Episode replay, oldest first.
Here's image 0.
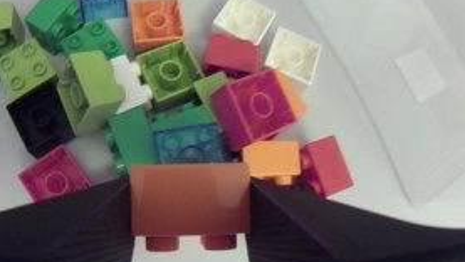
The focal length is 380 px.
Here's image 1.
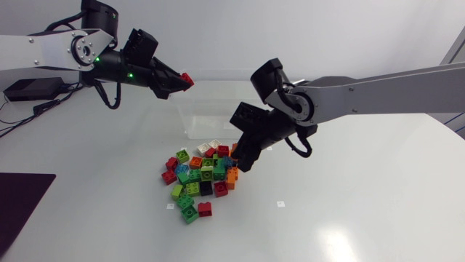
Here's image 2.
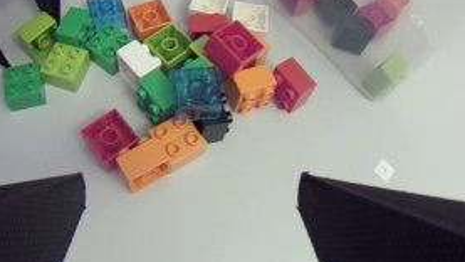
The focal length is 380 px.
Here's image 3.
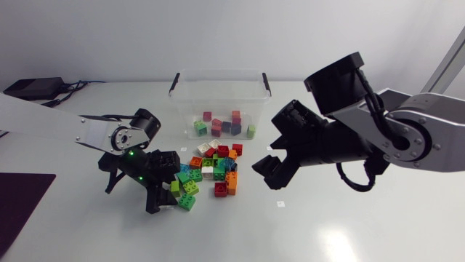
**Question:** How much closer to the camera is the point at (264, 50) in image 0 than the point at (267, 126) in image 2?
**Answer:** 5.4 centimetres

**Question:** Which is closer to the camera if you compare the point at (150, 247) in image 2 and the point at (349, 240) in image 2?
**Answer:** the point at (349, 240) in image 2

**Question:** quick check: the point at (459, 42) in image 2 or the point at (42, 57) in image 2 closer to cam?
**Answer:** the point at (42, 57) in image 2

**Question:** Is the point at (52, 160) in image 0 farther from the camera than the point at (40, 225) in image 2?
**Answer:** yep

